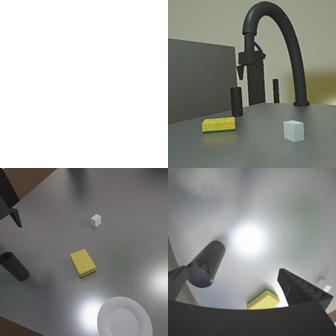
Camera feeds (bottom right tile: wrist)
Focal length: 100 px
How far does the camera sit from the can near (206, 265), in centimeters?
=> About 14.5 cm from the camera.
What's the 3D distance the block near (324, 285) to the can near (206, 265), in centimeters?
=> It comes to 41.7 cm.
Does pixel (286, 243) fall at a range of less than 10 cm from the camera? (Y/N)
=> N
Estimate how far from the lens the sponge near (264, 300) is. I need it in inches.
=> Approximately 12.3 in.
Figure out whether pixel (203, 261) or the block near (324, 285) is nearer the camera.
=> That would be pixel (203, 261).
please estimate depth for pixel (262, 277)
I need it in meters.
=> I'd say 0.315 m.
